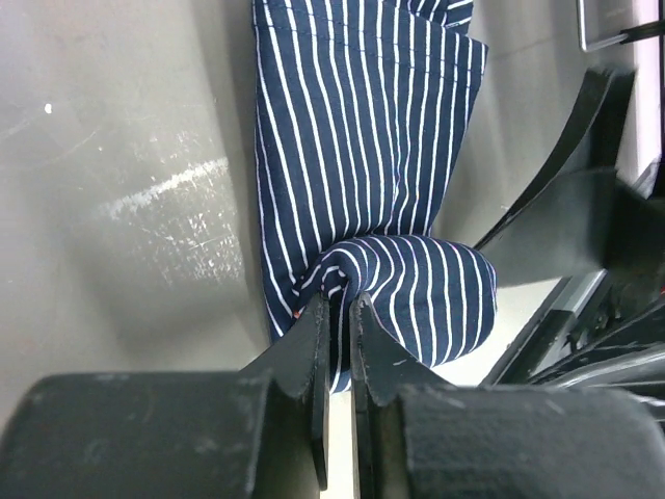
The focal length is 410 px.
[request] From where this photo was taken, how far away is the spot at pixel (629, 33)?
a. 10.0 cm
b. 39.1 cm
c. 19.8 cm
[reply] b
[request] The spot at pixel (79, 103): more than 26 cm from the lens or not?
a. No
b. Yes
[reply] a
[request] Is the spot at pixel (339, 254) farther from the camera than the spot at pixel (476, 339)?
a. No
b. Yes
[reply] a
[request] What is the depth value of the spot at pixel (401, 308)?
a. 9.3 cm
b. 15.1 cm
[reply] b
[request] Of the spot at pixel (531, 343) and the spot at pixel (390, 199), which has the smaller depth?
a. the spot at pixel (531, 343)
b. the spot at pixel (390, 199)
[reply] b
